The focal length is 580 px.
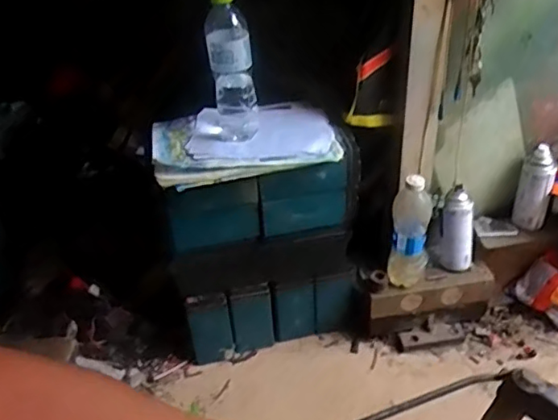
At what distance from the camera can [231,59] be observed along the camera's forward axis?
34.26 inches

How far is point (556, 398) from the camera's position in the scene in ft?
1.58

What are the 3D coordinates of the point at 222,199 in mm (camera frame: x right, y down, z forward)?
(-89, -16, 914)

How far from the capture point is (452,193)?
3.502 ft

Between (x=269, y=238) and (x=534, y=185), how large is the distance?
514 mm

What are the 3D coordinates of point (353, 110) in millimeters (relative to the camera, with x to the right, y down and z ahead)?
(125, -166, 961)

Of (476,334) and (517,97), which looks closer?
(517,97)

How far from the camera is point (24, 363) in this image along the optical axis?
34.2cm

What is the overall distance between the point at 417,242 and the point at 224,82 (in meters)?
0.44

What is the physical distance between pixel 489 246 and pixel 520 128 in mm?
229

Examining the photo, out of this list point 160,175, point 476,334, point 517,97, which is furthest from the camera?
point 476,334

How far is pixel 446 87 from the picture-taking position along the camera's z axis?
3.122 feet

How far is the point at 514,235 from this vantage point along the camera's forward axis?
3.684ft

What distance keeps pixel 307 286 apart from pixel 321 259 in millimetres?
69

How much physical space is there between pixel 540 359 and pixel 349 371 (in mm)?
362

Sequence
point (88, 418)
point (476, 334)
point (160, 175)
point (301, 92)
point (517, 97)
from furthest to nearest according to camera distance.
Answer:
point (301, 92), point (476, 334), point (517, 97), point (160, 175), point (88, 418)

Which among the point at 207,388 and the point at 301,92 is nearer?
the point at 207,388

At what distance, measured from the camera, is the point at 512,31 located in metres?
0.96

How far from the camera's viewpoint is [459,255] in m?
1.09

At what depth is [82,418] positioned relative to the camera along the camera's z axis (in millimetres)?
342

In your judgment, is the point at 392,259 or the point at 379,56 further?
the point at 392,259

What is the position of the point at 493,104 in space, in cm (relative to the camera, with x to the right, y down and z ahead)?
(38.2, -18.7, 101.9)

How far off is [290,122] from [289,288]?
0.30 meters
